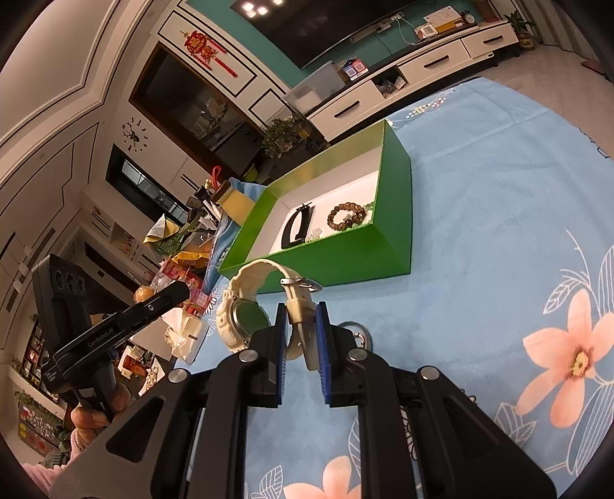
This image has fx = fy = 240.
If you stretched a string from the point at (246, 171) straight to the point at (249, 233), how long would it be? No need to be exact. It's about 318cm.
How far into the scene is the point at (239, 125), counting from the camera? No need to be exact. About 353cm from the camera.
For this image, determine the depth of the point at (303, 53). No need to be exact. 144cm, roughly.
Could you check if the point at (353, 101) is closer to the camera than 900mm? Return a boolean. False
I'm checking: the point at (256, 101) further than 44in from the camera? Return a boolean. True
